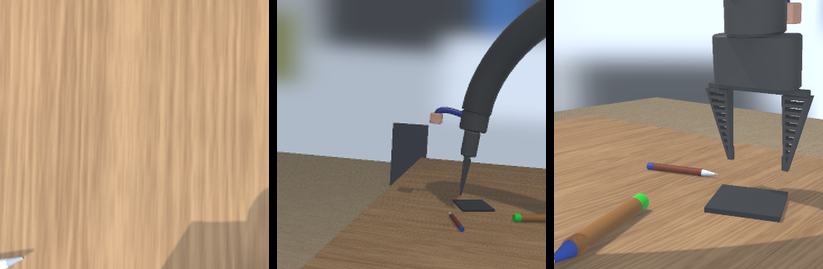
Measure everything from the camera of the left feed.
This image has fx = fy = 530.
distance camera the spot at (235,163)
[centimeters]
18.0 cm
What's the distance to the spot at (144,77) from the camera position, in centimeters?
18.2 cm
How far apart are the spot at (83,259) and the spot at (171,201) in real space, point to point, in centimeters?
3.5 cm
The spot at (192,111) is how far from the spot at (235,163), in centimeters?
2.3 cm
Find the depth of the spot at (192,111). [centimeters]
18.1 cm
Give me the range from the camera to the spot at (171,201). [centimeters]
18.2 cm
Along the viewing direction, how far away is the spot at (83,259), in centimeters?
18.6 cm
